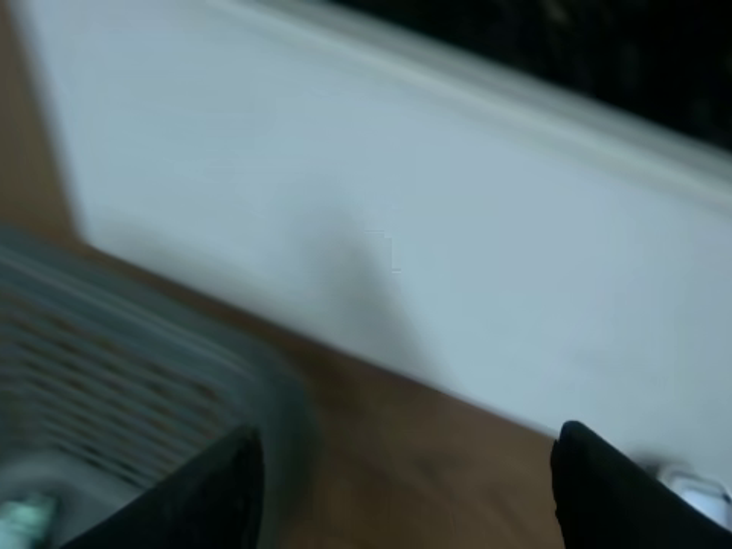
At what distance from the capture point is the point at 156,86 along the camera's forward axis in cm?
50.0

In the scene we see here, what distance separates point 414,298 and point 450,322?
50 mm

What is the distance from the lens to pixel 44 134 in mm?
596

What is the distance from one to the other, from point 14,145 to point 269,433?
54.5 cm

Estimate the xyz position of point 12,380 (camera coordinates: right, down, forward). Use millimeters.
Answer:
(-270, 82, 399)

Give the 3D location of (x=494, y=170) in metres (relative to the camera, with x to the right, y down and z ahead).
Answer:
(0.112, -0.091, 0.423)

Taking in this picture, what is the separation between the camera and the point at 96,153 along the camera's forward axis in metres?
0.583

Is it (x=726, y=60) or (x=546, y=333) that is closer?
(x=726, y=60)

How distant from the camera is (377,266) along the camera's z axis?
1.751ft

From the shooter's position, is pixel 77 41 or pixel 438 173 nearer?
pixel 438 173

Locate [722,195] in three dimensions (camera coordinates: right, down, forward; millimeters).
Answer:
(283, -63, 370)

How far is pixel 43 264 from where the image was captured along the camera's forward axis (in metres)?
0.328

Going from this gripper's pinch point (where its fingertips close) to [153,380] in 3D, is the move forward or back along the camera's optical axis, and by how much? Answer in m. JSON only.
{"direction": "forward", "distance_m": 0.251}

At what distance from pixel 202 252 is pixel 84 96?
0.667ft

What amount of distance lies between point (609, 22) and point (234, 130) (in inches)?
13.63

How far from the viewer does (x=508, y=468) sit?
1.875 feet

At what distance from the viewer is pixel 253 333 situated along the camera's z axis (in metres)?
0.642

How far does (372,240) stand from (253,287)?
194mm

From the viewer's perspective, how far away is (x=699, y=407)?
0.497 meters

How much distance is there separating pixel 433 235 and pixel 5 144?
21.22 inches

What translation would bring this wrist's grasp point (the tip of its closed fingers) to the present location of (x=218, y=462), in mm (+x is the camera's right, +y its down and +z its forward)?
(-30, -4, -14)

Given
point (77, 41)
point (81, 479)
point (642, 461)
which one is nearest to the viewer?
point (81, 479)

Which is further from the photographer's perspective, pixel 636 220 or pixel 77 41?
pixel 77 41

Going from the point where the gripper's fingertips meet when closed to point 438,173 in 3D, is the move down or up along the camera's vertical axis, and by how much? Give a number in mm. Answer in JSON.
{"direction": "up", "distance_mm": 125}

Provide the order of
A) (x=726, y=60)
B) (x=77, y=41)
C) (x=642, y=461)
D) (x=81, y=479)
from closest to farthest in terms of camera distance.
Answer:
(x=726, y=60)
(x=81, y=479)
(x=77, y=41)
(x=642, y=461)

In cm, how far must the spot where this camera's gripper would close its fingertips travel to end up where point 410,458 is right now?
49.9

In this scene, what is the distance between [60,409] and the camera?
16.53 inches
